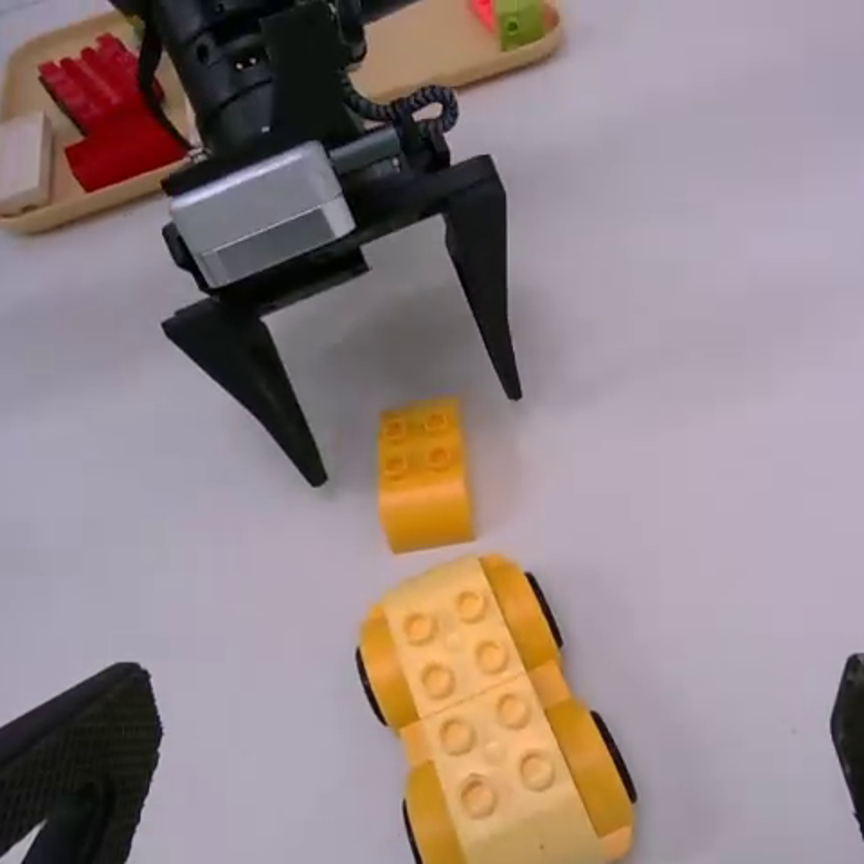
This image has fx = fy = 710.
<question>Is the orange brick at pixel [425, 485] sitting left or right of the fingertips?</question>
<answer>left</answer>
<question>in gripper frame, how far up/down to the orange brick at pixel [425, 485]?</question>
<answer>Down: 5.2 cm</answer>
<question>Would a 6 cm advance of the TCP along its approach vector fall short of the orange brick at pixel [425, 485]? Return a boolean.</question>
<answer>True</answer>
